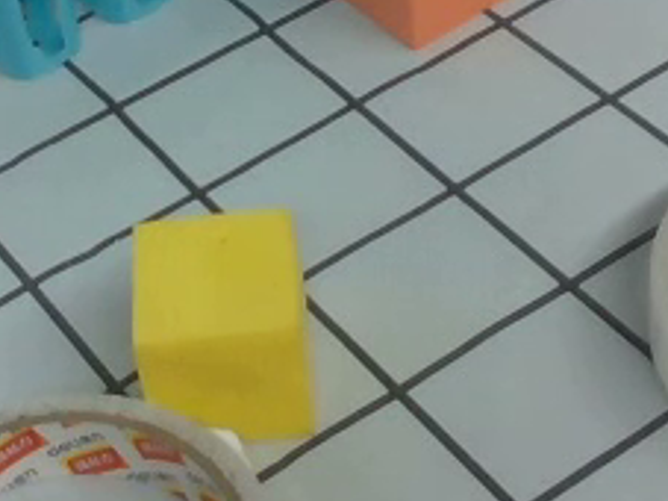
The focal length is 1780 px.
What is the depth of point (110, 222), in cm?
43.3
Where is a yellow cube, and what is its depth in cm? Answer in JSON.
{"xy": [222, 343], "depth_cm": 35.5}
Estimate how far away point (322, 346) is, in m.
0.40
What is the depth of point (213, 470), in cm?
35.4
